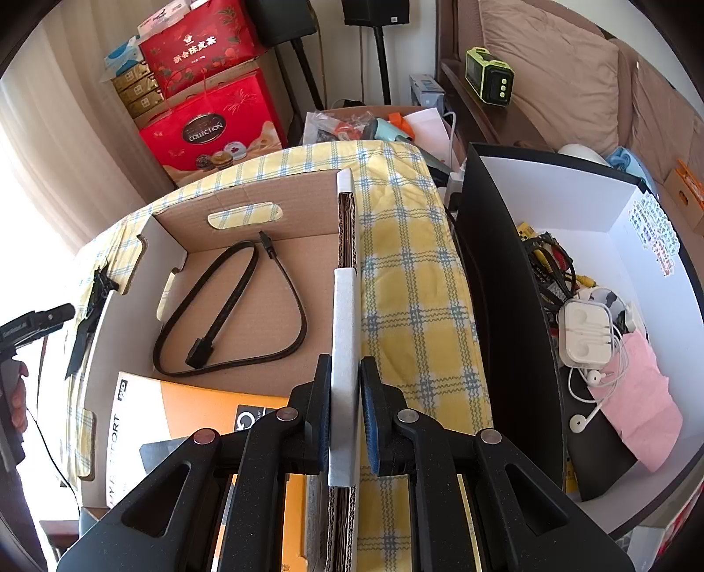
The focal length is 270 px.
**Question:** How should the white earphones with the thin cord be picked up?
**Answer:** They should be lifted gently, with the cord freed from surrounding items first so that it is not pulled or snagged.

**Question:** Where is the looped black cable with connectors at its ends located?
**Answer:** The looped black cable lies inside the open brown box on the left.

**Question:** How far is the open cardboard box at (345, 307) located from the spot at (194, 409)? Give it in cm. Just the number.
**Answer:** 9

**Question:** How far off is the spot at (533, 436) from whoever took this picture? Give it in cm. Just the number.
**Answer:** 11

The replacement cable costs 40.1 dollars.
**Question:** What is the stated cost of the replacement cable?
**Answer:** The stated cost of the replacement cable is 40.1 dollars.

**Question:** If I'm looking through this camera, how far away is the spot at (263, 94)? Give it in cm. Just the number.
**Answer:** 45

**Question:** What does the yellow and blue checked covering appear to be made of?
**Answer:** Woven fabric

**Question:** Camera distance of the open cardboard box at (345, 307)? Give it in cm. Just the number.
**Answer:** 11

